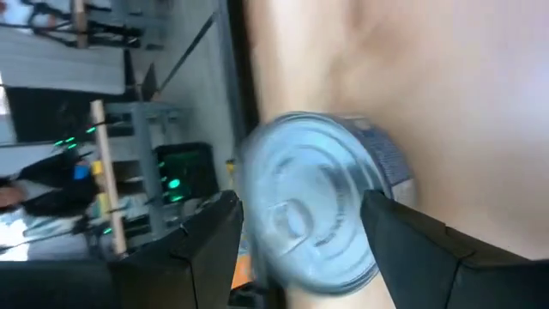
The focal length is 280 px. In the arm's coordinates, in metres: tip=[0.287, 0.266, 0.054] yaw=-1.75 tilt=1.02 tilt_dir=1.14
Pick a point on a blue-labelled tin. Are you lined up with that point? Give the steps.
Blue-labelled tin: at (309, 215)
Spot straight below the gripper: (332, 199)
Error right in the picture ≈ -0.011 m
Error up in the picture ≈ -0.010 m
Picture right, in the arm's axes = (cos(yaw), sin(yaw)) = (cos(-1.75), sin(-1.75)) = (-0.178, -0.984)
Picture up, in the arm's axes = (-sin(yaw), cos(yaw)) = (0.984, -0.178)
Move = error right * picture right + error up * picture up = -0.011 * (-0.178, -0.984) + (-0.010) * (0.984, -0.178) = (-0.008, 0.013) m
Target = tip + move = (0.287, 0.266) + (-0.008, 0.013) = (0.279, 0.279) m
Distance to move = sqrt((-0.008)^2 + 0.013^2) = 0.015 m
Lined up (within 0.02 m)? 0.015 < 0.02, so yes
